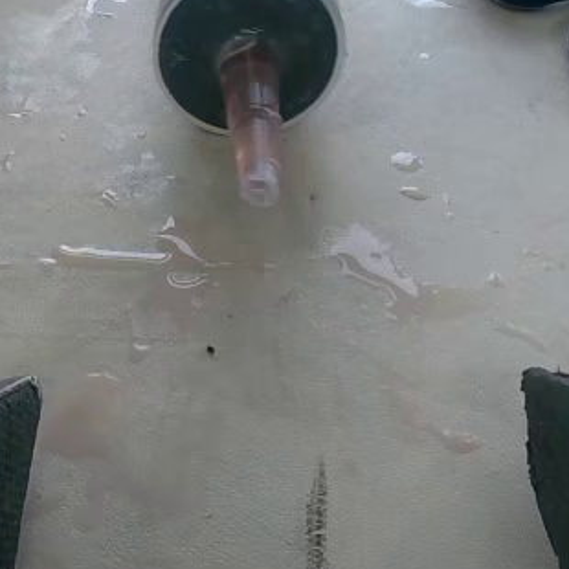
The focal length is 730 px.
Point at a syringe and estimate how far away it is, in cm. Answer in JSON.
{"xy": [250, 21], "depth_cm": 12.5}
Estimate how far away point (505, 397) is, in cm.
11.2
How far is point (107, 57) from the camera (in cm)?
16.4
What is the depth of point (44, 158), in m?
0.147
